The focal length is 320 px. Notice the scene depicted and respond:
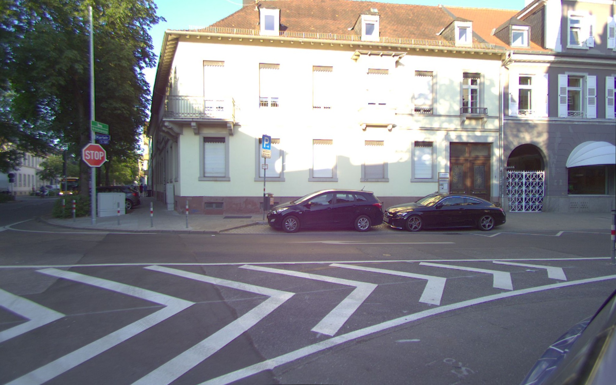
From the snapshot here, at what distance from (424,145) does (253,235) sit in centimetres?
1091

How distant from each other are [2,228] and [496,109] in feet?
74.6

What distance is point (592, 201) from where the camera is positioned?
17599mm

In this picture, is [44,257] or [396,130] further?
[396,130]

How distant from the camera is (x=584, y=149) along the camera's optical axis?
17.0 m

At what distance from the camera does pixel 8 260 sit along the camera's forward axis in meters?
6.40

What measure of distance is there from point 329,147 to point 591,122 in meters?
14.8

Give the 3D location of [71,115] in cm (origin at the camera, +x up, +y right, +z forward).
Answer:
(358, -1182, 1617)

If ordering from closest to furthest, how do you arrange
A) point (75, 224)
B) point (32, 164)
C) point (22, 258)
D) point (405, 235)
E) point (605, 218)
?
1. point (22, 258)
2. point (405, 235)
3. point (75, 224)
4. point (605, 218)
5. point (32, 164)

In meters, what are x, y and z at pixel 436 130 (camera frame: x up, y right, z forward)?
(2.94, 6.93, 16.68)

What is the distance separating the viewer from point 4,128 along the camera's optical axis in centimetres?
3011

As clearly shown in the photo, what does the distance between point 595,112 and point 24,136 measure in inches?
1898

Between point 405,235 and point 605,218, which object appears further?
point 605,218

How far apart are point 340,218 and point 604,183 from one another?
18.2m

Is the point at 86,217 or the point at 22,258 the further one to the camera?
the point at 86,217

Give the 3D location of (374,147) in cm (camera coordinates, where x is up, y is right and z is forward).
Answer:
(208, 367, 1651)

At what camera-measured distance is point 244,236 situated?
10.1 metres

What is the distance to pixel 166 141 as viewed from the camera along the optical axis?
21.7 m

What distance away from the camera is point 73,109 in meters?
16.6

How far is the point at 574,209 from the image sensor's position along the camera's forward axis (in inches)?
686

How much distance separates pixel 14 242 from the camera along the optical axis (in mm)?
8746

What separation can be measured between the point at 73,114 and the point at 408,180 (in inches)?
687

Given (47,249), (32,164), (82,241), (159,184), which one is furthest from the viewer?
(32,164)
